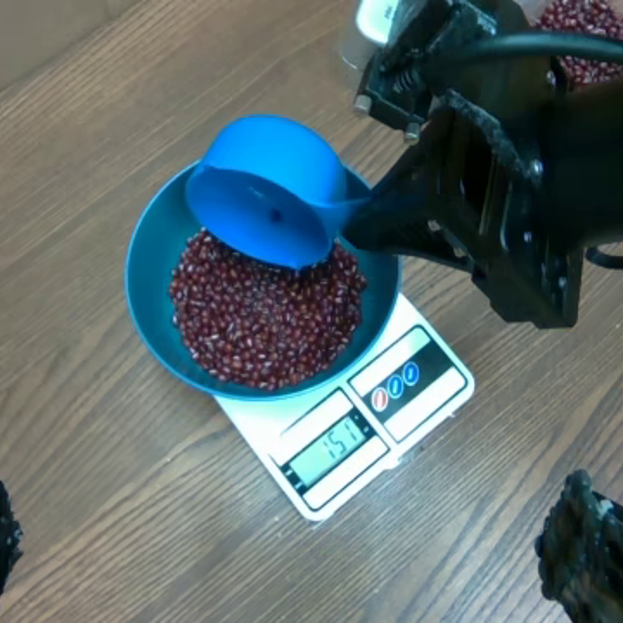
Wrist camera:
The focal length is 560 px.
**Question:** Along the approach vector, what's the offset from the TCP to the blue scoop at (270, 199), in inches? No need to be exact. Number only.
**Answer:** 9

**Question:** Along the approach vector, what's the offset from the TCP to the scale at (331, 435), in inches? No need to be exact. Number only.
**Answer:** 9

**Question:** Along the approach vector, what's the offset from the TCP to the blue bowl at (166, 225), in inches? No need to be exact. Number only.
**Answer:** 11

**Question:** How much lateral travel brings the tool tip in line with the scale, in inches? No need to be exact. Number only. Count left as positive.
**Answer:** -1

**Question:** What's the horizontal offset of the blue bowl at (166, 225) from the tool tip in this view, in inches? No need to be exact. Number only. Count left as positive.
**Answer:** 3

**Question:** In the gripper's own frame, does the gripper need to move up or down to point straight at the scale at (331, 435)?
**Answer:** down

